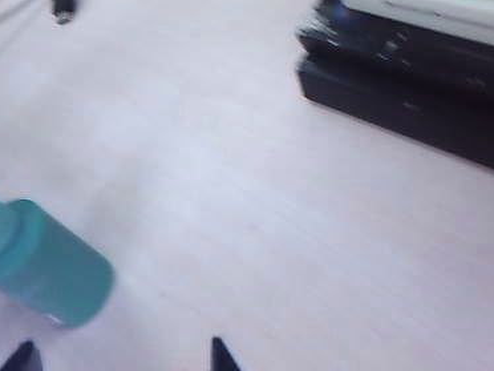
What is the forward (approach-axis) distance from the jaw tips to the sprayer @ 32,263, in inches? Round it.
6

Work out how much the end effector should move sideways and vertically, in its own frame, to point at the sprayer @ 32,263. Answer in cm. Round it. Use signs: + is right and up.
(-7, -13)

